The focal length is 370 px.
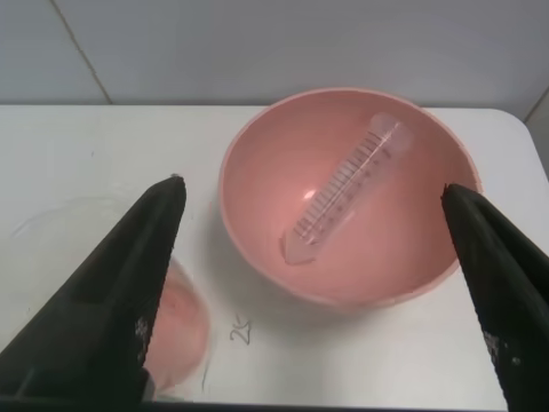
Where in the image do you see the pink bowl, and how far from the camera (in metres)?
[261,172], 0.255 metres

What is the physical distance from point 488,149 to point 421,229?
0.408ft

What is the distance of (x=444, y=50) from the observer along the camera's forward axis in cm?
29.3

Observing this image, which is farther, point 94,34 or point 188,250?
point 94,34

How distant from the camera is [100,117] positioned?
35.4 centimetres

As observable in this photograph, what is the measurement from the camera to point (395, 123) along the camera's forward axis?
0.247 m

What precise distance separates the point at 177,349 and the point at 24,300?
120 mm

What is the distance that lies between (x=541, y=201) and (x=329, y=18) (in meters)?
0.215

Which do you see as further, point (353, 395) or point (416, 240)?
point (416, 240)

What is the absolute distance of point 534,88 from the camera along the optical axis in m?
0.317

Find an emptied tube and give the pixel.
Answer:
(344, 191)

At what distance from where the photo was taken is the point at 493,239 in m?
0.094

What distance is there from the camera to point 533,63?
297 mm

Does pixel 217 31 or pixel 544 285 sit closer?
pixel 544 285

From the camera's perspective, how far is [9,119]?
0.359m

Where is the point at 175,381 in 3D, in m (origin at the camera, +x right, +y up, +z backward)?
(-0.061, -0.108, -0.227)

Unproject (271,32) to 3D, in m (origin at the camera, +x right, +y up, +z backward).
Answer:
(-0.002, 0.135, -0.290)

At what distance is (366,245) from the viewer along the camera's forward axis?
26.2 cm

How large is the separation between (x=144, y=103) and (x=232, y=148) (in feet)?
0.589
